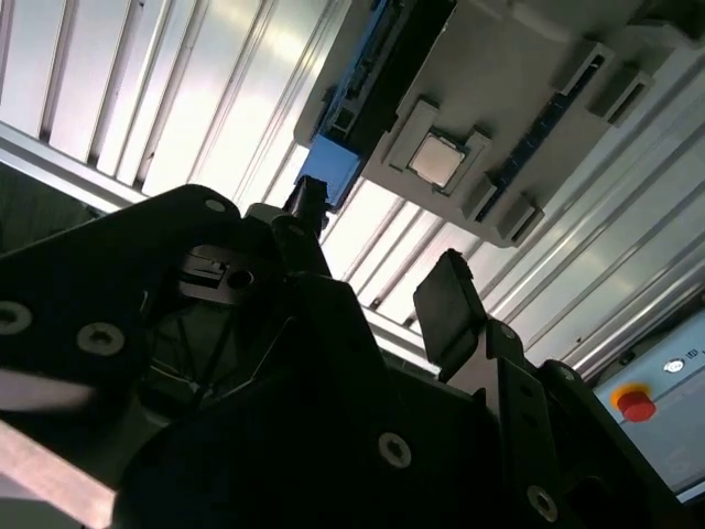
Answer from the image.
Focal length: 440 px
distant one of point (209, 107), point (327, 131):
Point (209, 107).
distance camera to point (600, 126):
32.4 cm.
further back: point (491, 196) or point (442, 334):
Point (491, 196).
point (273, 169) depth:
36.2 cm.
